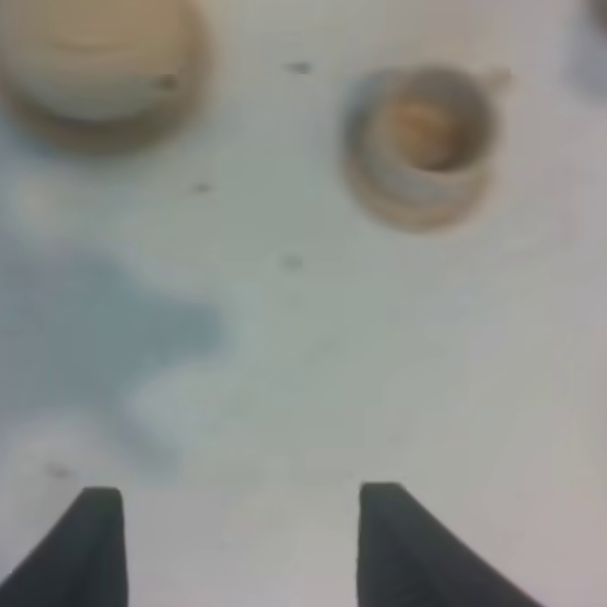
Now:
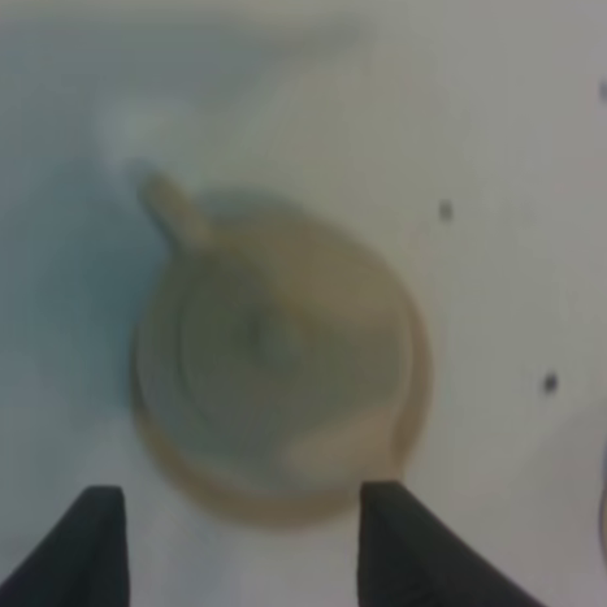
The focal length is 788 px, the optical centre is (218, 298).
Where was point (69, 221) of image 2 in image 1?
out of view
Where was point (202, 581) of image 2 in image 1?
[61, 228]
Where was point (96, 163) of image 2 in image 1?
out of view
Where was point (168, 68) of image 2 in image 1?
out of view
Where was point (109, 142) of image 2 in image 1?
out of view
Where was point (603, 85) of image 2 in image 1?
out of view
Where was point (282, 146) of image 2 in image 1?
out of view
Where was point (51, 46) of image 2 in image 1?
out of view
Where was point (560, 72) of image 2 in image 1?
out of view
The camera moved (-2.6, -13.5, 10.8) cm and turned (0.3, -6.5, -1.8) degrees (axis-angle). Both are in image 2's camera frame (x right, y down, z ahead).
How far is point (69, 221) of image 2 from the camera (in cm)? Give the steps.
Match in image 1: out of view, so can't triangulate
Depth: about 31.4 cm
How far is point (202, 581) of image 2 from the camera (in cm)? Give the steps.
Match in image 1: (61, 228)
Lens distortion: small
With the camera's turn undone = (61, 228) rotated by (-0.3, 6.5, 1.8) degrees = (154, 230)
Disparity in y = 230 - 581 = -351 px
Pixels from centre = 230 - 298 = -68 px
Depth = (focal length * move down - pixels from centre * move ahead) / disparity = (788 * (-13.5) - (-68) * 10.8) / (-351) = (-10638 - (-734.4)) / (-351) = -9903.6 / (-351) = 28.2 cm
